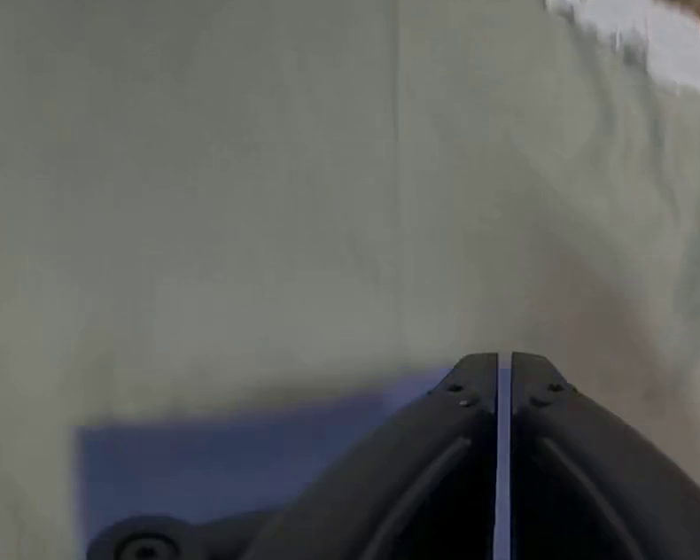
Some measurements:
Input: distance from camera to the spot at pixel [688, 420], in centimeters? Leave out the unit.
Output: 23.6
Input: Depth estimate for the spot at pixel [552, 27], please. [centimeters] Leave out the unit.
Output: 52.7
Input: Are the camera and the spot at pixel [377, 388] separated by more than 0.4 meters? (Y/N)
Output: N
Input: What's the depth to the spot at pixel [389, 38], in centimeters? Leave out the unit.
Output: 47.6
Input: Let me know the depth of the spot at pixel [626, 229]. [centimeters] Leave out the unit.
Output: 32.4
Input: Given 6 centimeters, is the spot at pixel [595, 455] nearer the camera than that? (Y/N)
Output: N
